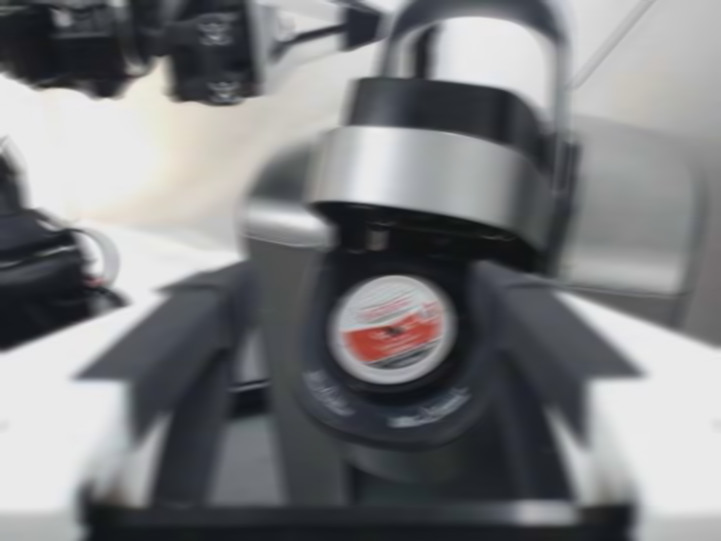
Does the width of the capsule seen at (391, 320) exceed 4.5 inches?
no

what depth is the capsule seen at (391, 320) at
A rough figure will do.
Maybe 12 inches.

